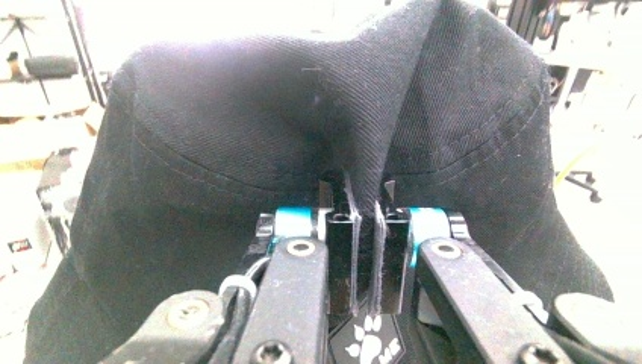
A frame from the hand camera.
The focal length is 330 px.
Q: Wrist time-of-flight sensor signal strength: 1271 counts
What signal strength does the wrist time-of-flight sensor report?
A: 1271 counts
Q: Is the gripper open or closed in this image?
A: The gripper is nearly closed, with its fingers pinching the material between them.
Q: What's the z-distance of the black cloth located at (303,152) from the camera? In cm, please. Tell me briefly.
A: Its depth is about 9.5 centimeters.
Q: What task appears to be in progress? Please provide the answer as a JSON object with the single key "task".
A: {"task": "holding up a black bucket hat with the gripper"}
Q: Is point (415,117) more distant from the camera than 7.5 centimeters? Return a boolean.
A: True
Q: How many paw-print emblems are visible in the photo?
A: One paw print
